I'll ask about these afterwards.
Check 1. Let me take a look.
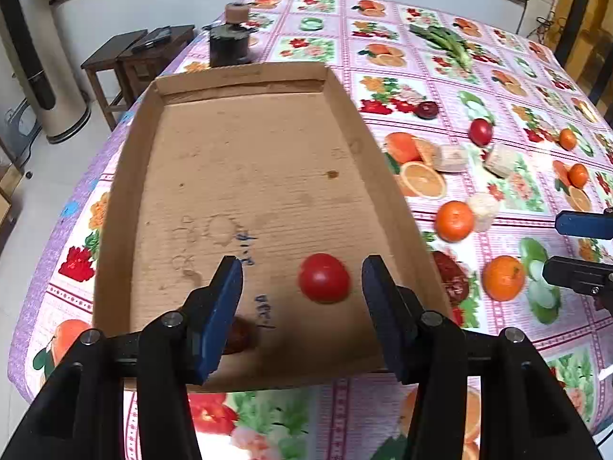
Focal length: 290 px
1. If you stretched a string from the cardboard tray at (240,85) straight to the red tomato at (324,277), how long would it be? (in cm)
24.5
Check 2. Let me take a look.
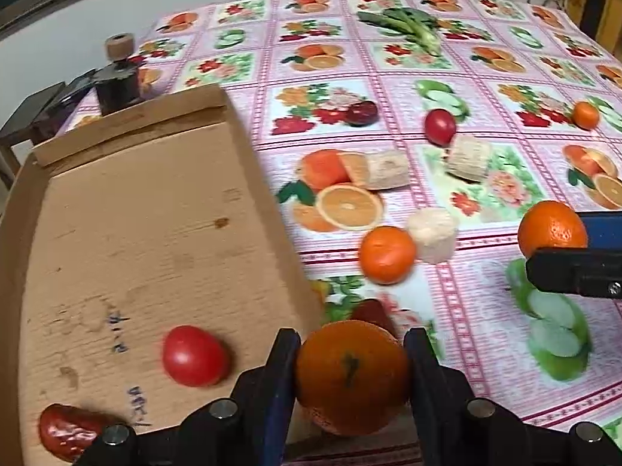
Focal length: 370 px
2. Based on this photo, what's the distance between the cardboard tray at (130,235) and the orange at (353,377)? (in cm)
20.7
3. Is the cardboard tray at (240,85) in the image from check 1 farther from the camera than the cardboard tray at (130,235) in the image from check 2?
Yes
